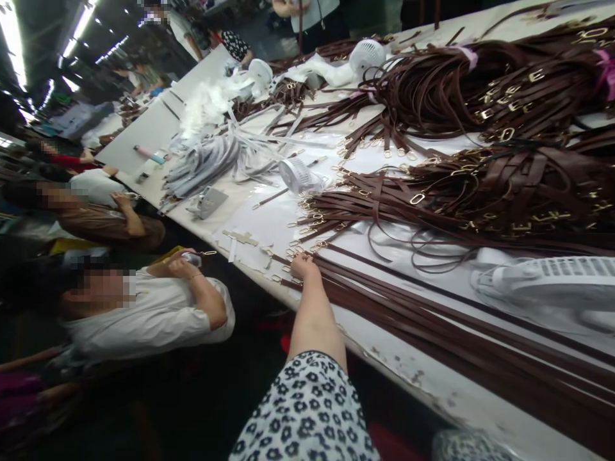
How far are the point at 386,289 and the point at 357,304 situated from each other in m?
0.097

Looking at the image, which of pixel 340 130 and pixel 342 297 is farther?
pixel 340 130

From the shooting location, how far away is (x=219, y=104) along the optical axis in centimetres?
158.9

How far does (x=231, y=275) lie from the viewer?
1.228m

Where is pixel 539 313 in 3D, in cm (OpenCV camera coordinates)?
(48.5, 23.1, 41.9)

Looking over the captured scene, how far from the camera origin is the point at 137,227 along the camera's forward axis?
1.324 meters

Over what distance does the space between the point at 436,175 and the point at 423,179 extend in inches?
1.51

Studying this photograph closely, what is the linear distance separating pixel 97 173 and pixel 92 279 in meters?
2.541

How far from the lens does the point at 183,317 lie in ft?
2.098

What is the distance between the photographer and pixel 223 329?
0.870 metres

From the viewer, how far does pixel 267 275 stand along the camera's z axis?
29.31 inches

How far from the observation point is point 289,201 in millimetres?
893

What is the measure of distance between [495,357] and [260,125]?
173.3cm

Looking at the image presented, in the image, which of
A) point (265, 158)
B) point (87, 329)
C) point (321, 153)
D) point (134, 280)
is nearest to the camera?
point (87, 329)

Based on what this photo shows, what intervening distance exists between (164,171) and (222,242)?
138.9 centimetres

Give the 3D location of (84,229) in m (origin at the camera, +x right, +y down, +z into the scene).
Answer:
(-1.396, -0.005, 1.275)

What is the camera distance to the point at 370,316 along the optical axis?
53.8 cm

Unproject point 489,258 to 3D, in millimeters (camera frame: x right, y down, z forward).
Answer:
(426, 88, 471)

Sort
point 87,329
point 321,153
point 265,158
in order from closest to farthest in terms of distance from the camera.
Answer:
point 87,329
point 321,153
point 265,158

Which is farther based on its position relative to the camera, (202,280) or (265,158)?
(265,158)

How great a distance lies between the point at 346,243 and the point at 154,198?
5.454 ft

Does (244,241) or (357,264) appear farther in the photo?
(244,241)

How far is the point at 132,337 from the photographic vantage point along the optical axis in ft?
1.889
